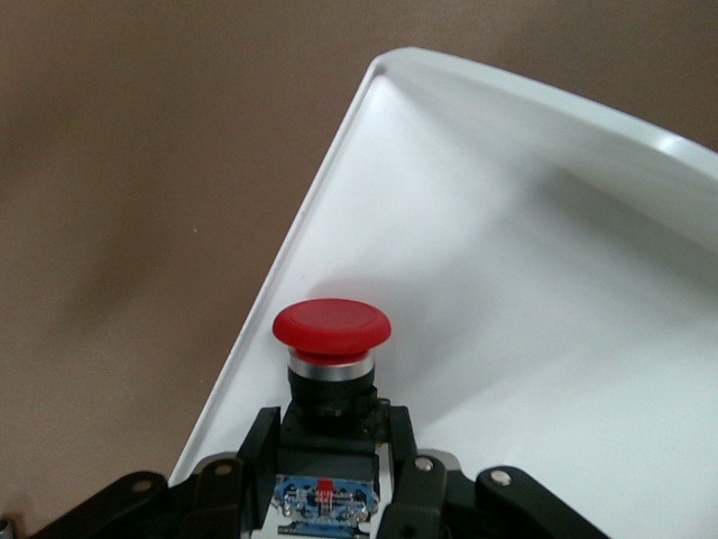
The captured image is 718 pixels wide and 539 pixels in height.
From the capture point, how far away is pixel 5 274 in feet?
1.056

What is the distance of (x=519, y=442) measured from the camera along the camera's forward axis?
17.0 cm

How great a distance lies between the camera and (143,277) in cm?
31.7

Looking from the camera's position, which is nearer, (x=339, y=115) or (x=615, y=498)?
(x=615, y=498)

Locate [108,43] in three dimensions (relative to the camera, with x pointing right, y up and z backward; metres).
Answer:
(-0.167, 0.150, -0.283)

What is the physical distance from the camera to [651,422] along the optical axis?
164 mm

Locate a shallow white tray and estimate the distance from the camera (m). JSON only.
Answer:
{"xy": [539, 282], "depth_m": 0.156}

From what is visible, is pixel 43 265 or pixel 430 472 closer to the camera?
pixel 430 472

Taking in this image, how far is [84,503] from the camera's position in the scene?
3.97 inches

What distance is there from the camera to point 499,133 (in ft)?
0.456

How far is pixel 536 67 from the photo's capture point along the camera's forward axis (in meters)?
0.279

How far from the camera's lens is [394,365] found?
16.7 centimetres

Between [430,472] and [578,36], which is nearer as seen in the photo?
[430,472]

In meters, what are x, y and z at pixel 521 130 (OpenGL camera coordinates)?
(0.048, 0.042, -0.131)

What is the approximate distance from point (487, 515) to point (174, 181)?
0.283 meters

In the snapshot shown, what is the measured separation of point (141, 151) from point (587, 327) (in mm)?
292

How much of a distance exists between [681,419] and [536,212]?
9.7 centimetres

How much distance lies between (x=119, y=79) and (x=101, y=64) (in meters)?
0.014
